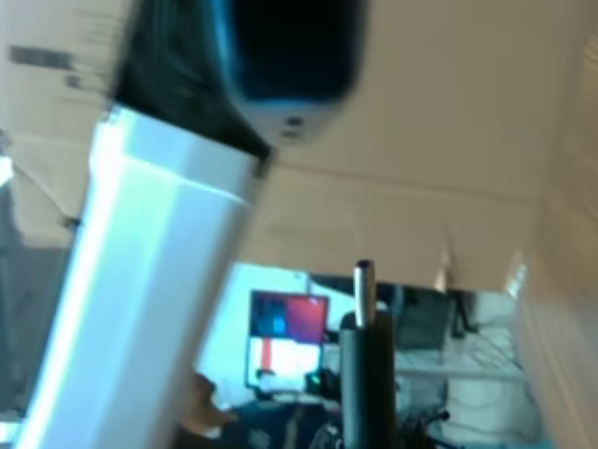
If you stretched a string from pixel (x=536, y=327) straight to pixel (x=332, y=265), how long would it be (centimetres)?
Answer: 29.3 cm
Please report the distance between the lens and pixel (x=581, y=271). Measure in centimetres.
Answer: 65.3 cm
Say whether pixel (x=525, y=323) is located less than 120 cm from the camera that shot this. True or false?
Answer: true
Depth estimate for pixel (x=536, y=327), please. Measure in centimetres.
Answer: 75.9 cm
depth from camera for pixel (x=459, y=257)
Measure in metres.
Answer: 0.865 m
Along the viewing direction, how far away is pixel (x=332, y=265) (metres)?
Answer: 0.896 m
